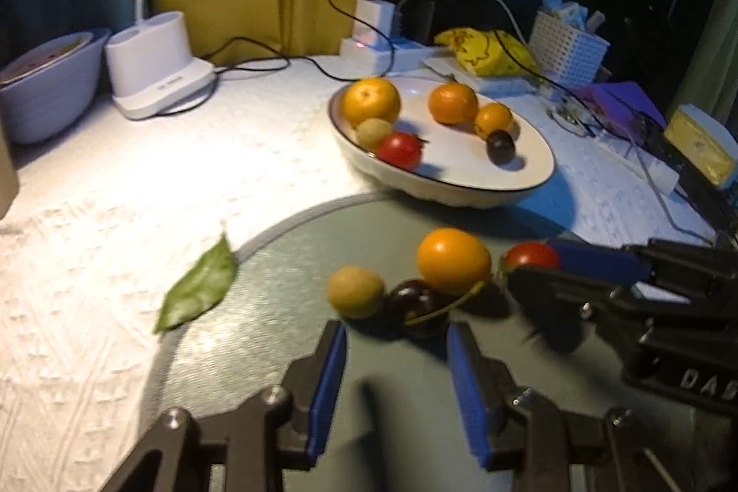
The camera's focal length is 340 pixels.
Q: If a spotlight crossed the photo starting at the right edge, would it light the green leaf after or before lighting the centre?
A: after
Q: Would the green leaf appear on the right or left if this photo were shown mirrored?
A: right
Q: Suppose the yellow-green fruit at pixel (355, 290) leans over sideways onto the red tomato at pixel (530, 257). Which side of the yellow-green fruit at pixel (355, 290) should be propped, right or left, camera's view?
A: right
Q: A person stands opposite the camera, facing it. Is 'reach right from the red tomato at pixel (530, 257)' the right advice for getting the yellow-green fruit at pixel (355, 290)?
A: yes
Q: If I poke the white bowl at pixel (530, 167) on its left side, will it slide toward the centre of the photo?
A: no
